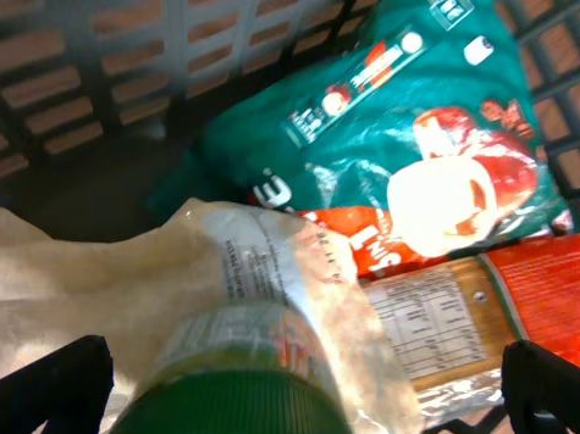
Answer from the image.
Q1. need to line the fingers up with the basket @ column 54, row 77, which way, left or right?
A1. left

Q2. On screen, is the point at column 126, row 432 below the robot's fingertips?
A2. yes

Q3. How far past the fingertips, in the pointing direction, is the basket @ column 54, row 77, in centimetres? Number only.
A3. 7.8

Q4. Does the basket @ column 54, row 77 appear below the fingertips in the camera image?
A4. no

